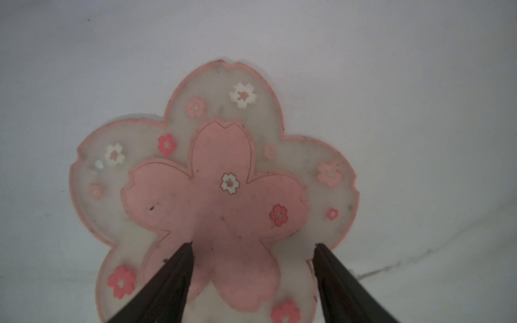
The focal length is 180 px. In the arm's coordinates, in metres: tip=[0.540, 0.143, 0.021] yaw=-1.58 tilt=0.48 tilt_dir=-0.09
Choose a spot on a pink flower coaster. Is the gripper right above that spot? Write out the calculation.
Pink flower coaster: pixel (218, 182)
Where the gripper would land: (249, 248)
Offset right in the picture: about -0.017 m
Offset up in the picture: about 0.036 m
Picture right, in the arm's axes = (cos(yaw), sin(yaw)) = (cos(-1.58), sin(-1.58)) = (-0.009, -1.000)
Picture up, in the arm's axes = (-sin(yaw), cos(yaw)) = (1.000, -0.009)
Move = offset right * picture right + offset up * picture up = -0.017 * (-0.009, -1.000) + 0.036 * (1.000, -0.009) = (0.036, 0.017) m
New position = tip + move = (0.540, 0.143) + (0.036, 0.017) = (0.576, 0.160) m
Distance to move = sqrt(0.036^2 + 0.017^2) = 0.040 m
Lined up (within 0.02 m)? 0.040 >= 0.02, so no
